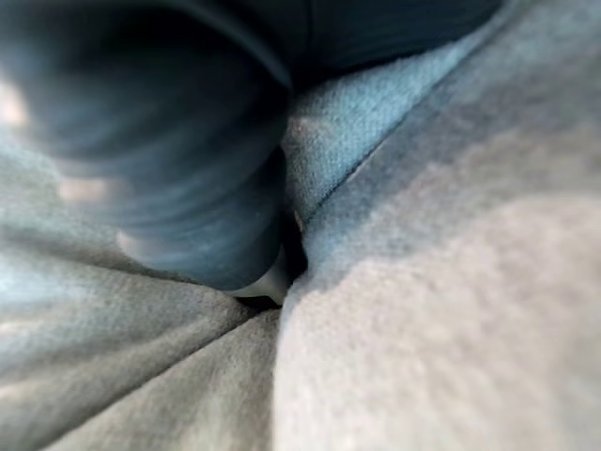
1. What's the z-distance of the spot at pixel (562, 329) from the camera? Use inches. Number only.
1.5
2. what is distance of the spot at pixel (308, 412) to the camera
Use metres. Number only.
0.066
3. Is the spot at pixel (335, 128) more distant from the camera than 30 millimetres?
yes
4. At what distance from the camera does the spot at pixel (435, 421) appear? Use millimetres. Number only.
47
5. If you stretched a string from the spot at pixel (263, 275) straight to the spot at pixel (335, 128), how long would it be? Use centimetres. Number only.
4.1
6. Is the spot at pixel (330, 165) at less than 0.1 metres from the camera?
yes
